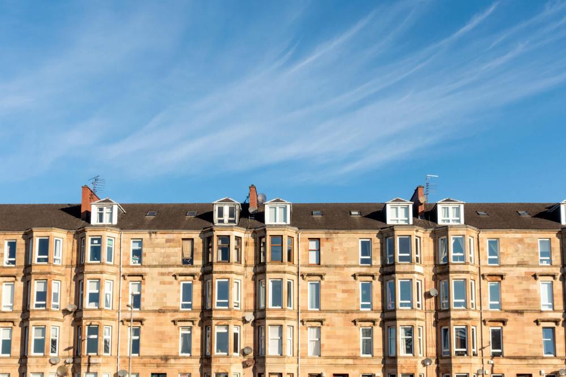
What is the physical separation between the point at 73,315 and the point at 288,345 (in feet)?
54.1

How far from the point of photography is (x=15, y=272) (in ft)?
235

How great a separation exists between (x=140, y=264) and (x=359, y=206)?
18.6 metres

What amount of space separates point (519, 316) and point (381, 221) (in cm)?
1288

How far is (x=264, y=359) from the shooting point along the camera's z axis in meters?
69.1

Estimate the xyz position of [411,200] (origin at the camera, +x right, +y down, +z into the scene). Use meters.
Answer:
(10.80, 1.02, 77.94)

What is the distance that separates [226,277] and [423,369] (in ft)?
53.5

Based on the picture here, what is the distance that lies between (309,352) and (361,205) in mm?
13706

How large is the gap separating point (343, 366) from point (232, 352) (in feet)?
27.7

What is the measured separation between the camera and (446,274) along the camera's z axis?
232 feet

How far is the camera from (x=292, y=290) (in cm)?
7106

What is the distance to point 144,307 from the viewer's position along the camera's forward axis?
233ft

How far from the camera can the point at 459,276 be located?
70.4 m

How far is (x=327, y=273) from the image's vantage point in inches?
2817

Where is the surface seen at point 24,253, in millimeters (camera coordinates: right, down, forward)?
(-20081, 5070, 72062)

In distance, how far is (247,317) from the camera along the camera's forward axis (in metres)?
70.1

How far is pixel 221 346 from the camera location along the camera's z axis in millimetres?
69688

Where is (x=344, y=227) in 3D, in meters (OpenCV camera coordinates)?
(4.86, 3.09, 72.94)
